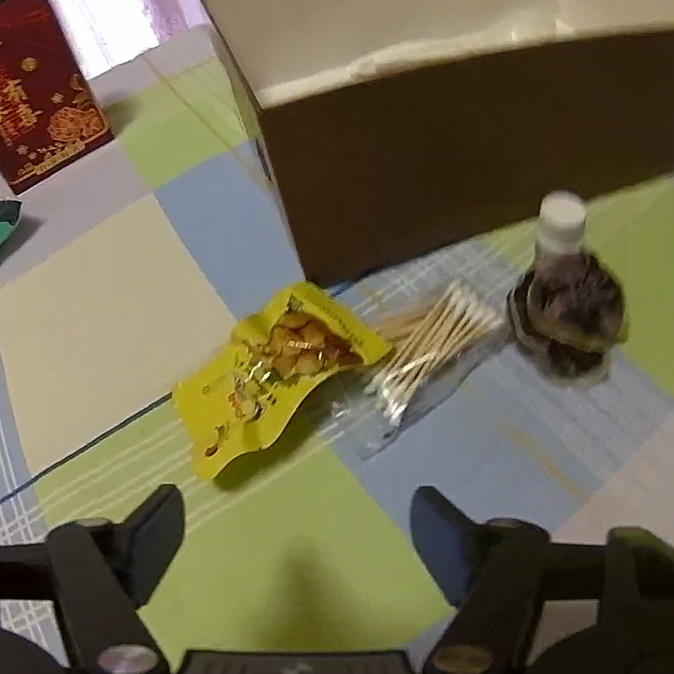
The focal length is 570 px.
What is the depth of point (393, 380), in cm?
27.0
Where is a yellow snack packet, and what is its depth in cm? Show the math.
Position in the image: (238, 404)
Edges: (189, 434), (348, 310)
Size in the image = √((348 - 189)² + (434 - 310)²) = 202 px
True size ≈ 10.4 cm
Distance from the camera = focal length · true size / size in the image = 570 · 10.4 / 202 = 29.3 cm
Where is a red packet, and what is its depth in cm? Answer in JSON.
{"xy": [8, 64], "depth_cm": 37.7}
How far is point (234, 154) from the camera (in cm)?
42.2
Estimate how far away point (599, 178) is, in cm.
31.1
